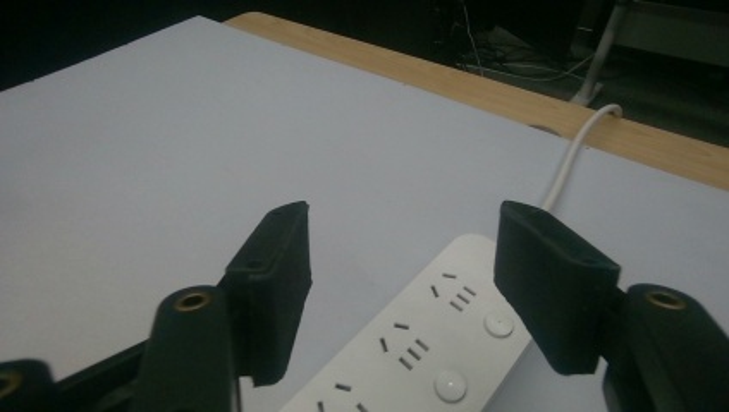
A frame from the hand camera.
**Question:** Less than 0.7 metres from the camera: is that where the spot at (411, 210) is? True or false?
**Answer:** true

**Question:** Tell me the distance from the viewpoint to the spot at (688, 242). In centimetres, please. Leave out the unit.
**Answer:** 25.3

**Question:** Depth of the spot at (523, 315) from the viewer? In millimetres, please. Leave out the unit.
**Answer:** 88

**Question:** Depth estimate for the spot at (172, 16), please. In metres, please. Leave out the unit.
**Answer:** 0.639

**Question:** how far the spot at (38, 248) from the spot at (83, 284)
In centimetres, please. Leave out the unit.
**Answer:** 6.2

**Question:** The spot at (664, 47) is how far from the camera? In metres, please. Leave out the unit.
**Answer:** 1.157

